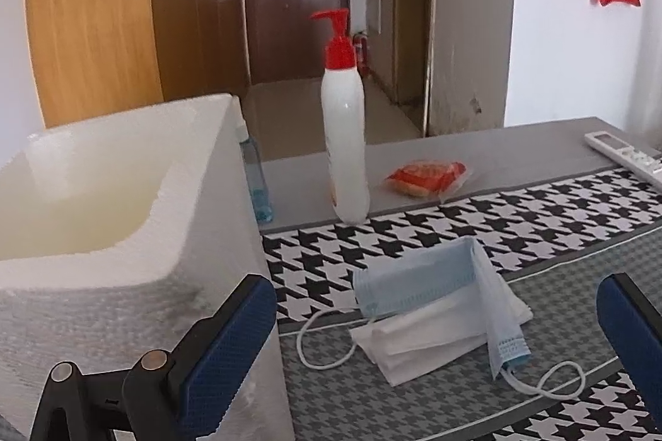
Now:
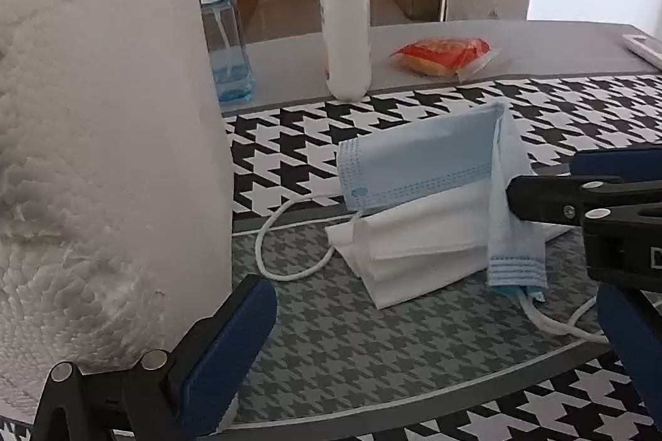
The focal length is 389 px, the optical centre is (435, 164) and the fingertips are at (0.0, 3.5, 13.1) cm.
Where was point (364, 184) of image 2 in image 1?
[374, 301]
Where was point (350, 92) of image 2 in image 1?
[354, 216]
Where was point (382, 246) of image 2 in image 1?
[394, 345]
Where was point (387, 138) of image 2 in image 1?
[387, 269]
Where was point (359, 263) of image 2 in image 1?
[375, 355]
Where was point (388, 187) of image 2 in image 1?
[393, 301]
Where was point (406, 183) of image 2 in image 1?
[405, 296]
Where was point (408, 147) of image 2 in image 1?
[404, 274]
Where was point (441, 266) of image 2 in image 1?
[432, 354]
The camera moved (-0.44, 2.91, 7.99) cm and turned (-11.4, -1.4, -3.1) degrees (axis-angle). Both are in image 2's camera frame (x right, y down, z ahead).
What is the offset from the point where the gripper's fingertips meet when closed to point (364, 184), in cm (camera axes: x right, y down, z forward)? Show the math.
Same point in image 1: (374, 301)
Lens distortion: too large to triangulate
Estimated depth: about 18.7 cm
Right of the camera = (x - centre x) * depth / focal length = (364 - 435) * 18.7 / 389 = -3.4 cm
Down from the camera = (y - centre y) * depth / focal length = (184 - 164) * 18.7 / 389 = 1.0 cm
Offset = (right, down, depth) - fingertips = (-3.4, 1.0, 18.7) - (0.0, 3.5, 13.1) = (-3.4, -2.5, 5.6) cm
Between the fingers? no
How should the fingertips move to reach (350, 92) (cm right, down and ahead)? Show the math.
Same point in image 1: (354, 216)
Lens distortion: too large to triangulate
Estimated depth: about 29.0 cm
Right of the camera: about -6.5 cm
Down from the camera: about -5.5 cm
Offset = (right, down, depth) - fingertips = (-6.5, -5.5, 29.0) - (0.0, 3.5, 13.1) = (-6.5, -9.0, 15.9) cm
Between the fingers? no
